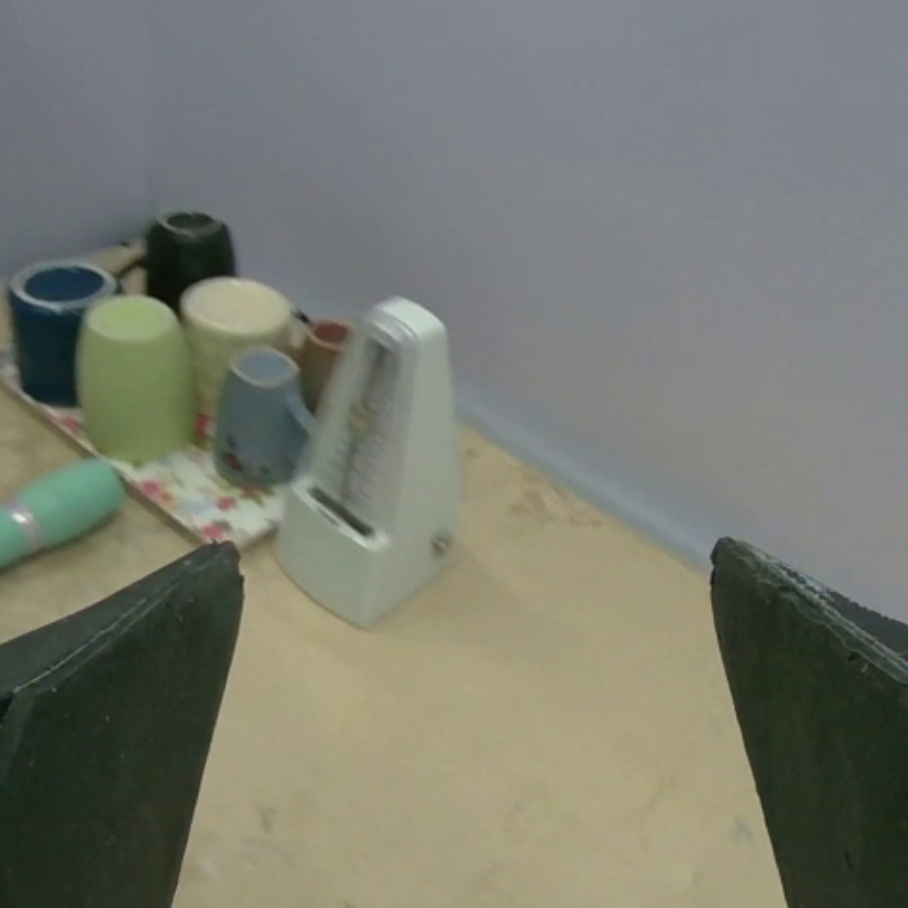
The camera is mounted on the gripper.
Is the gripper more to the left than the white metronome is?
No.
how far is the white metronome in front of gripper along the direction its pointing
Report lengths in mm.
256 mm.
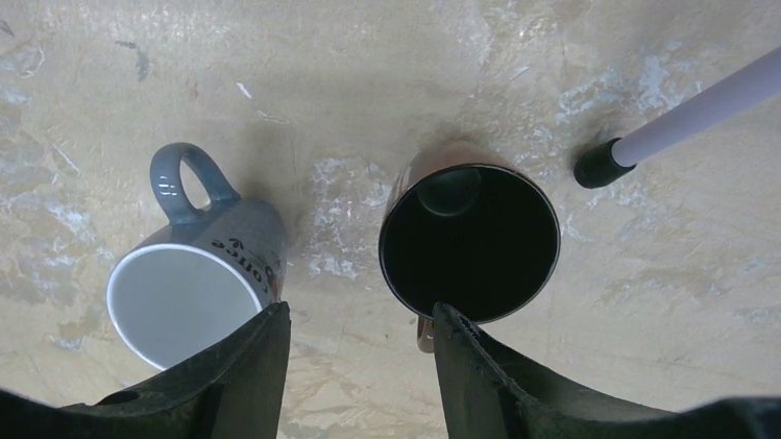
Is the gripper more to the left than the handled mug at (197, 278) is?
No.
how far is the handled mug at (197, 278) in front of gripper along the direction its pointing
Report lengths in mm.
37 mm.
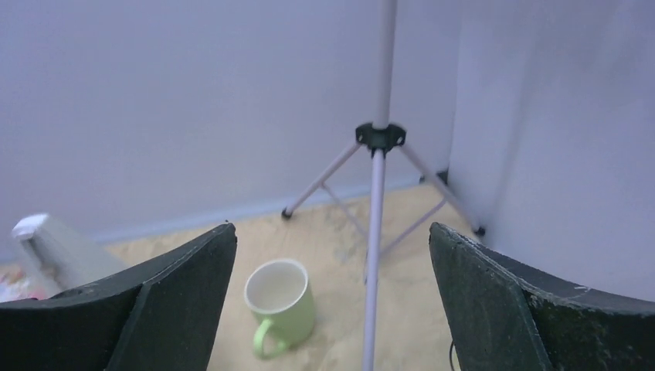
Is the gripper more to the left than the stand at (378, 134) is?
Yes.
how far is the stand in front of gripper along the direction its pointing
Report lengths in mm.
231 mm.
